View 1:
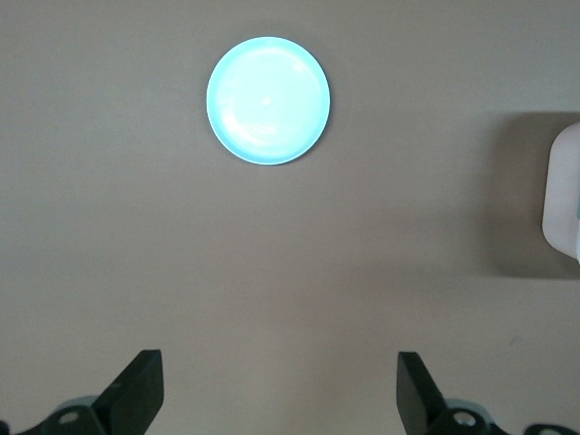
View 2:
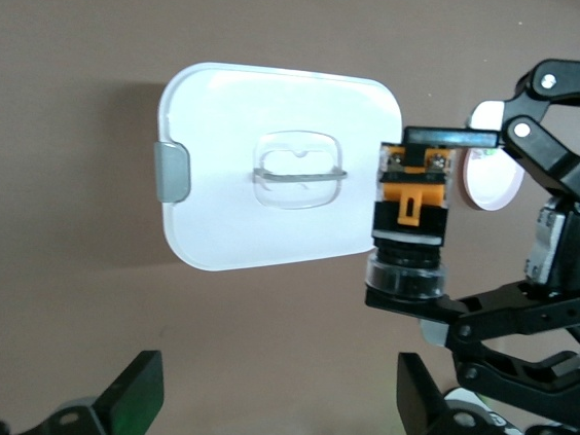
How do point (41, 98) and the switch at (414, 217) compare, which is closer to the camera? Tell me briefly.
The switch at (414, 217) is nearer the lens.
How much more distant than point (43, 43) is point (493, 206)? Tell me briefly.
About 39.4 centimeters.
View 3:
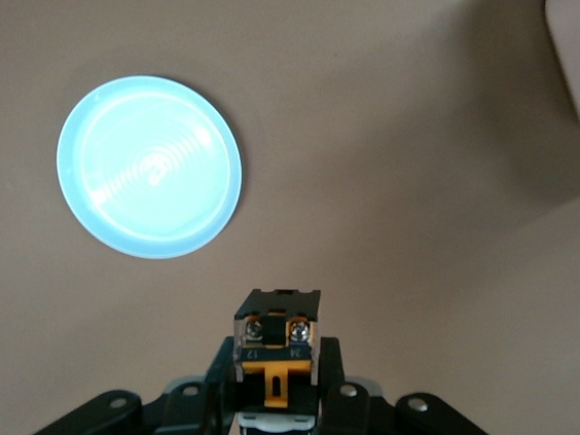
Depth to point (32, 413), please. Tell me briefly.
It's 49.4 centimeters away.
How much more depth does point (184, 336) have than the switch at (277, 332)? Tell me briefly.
Roughly 34.5 centimeters.
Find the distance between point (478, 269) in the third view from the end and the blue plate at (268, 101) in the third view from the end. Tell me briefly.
42.4 centimeters or so.
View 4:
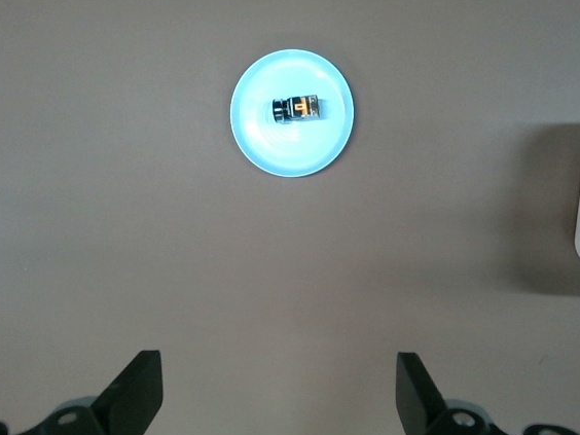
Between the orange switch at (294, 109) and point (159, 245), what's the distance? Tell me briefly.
About 31.5 centimeters, straight-line.
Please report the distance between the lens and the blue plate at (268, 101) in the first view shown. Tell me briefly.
61.0 centimeters from the camera.
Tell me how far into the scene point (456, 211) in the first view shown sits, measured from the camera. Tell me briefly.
Approximately 61.5 centimeters.
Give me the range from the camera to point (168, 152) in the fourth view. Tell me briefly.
Approximately 64.7 centimeters.
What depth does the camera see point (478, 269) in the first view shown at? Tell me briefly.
Approximately 62.5 centimeters.
